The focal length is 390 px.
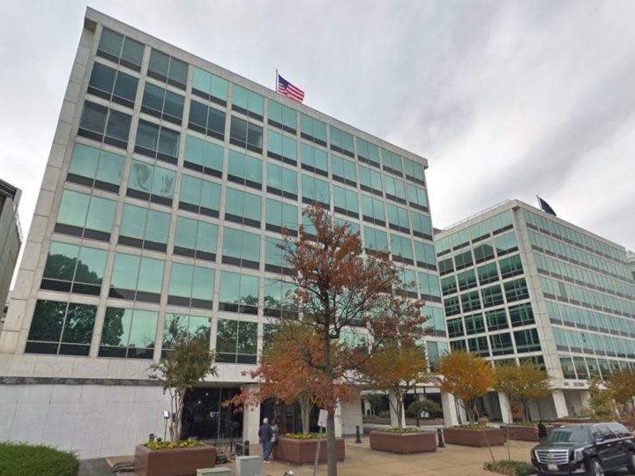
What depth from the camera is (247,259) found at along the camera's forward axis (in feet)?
101

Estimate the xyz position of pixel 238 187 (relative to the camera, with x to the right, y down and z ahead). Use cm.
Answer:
(-632, -411, 3245)

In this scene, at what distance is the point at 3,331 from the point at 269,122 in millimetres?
24453

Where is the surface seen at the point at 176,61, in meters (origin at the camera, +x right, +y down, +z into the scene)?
(-11.43, -14.48, 33.09)

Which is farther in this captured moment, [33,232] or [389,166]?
[389,166]

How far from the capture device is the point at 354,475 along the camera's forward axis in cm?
1465

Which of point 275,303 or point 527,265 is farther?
point 527,265

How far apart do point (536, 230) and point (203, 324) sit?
49867mm

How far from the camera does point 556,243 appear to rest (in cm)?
5769

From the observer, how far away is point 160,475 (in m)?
13.9

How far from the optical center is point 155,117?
3065cm

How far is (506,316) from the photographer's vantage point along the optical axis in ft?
179

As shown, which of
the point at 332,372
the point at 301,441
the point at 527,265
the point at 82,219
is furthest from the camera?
the point at 527,265

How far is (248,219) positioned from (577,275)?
52335 millimetres

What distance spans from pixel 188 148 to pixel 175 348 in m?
18.1

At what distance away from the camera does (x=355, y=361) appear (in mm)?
13432

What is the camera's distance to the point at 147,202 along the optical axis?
1112 inches

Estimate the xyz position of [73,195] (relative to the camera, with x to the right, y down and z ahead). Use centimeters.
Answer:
(-1529, -269, 2591)

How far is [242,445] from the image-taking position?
19.9 metres

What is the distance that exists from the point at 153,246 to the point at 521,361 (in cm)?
4759

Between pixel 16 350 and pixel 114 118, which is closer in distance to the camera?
pixel 16 350

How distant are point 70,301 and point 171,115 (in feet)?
50.6

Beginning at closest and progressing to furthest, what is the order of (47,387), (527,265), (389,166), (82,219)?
(47,387), (82,219), (389,166), (527,265)
